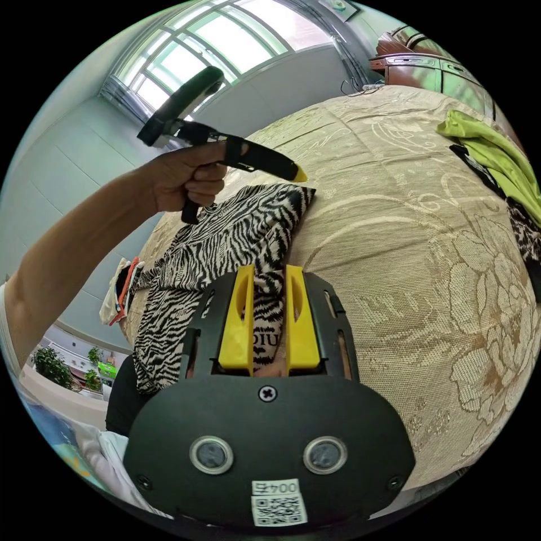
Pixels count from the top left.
Tell me the distance from the camera to the spot at pixel (409, 296). A rough figure will do. 5 in
In the actual world, the spot at pixel (138, 314) is how far from the spot at pixel (327, 142)? A rough figure will do. 41 in
Could you estimate how far the spot at pixel (138, 312) is from the camera? A rough figure will do. 23 in
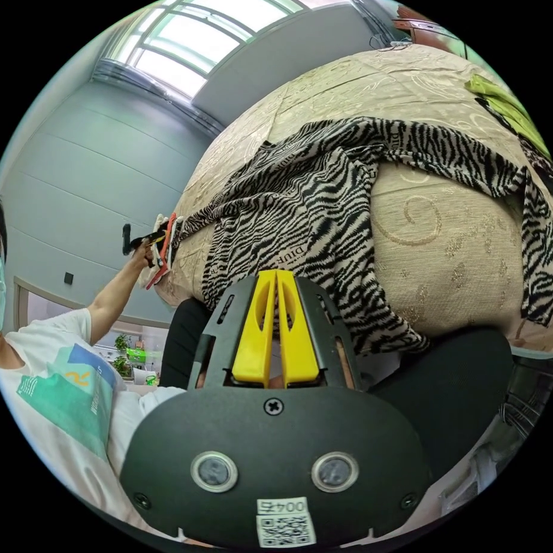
Tell me the distance from the camera to the spot at pixel (419, 253). A rough figure will do. 7 in
In the actual world, the spot at pixel (414, 325) is how far from the spot at pixel (419, 253)? A rough figure will do. 4 in
Could you estimate how far the spot at pixel (416, 259) is from the camera? A rough figure will do. 7 in
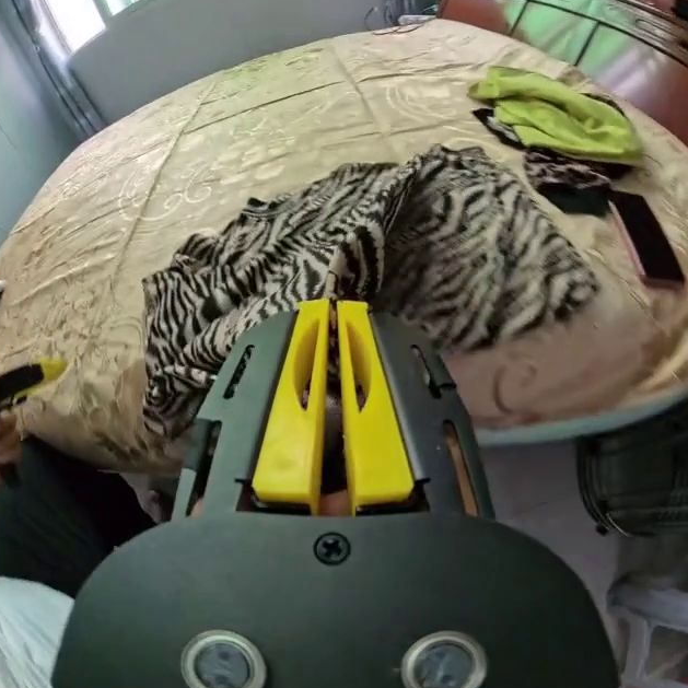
Tell me the distance from the camera to the spot at pixel (372, 136). A rough figure will do. 23 in
In the actual world, the spot at pixel (190, 158) is how far from the spot at pixel (457, 123)? A rough figure will do. 28 in
Could you estimate how far the spot at pixel (146, 244) is from the camera? A rough figure will do. 21 in
